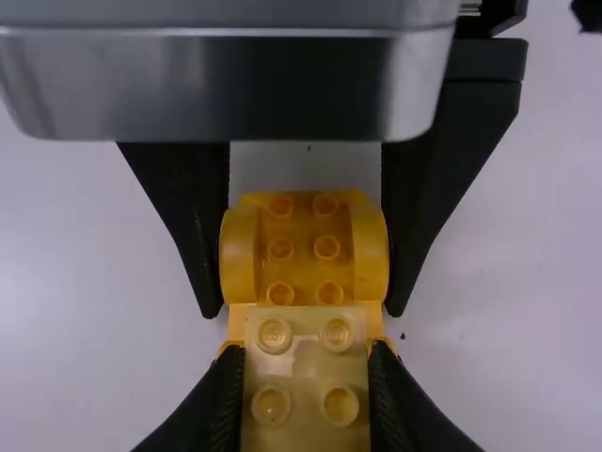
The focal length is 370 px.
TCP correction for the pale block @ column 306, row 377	0.0 cm right / 0.2 cm down
